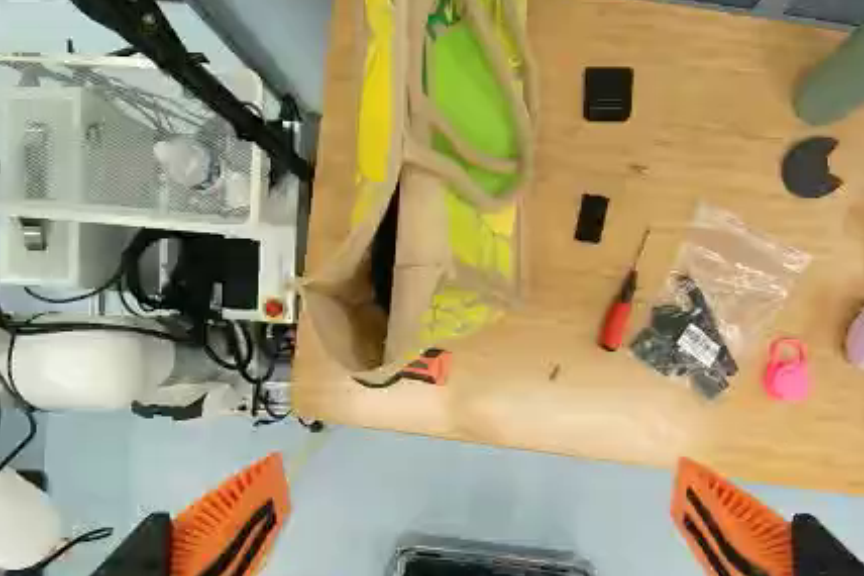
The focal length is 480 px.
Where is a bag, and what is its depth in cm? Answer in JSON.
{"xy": [430, 31], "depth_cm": 41.1}
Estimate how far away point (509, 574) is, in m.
1.213
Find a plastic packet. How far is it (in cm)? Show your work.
Location: (731, 277)
Edge pixels: (677, 377), (754, 233)
Apparent size = sqrt((754 - 677)^2 + (377 - 233)^2) = 163 px
True size ≈ 21.4 cm
Depth = focal length * true size / apparent size = 480 * 21.4 / 163 = 63.0 cm
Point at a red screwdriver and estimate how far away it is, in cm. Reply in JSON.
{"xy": [618, 312], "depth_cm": 61.8}
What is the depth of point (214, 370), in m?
0.856
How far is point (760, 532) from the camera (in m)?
0.134
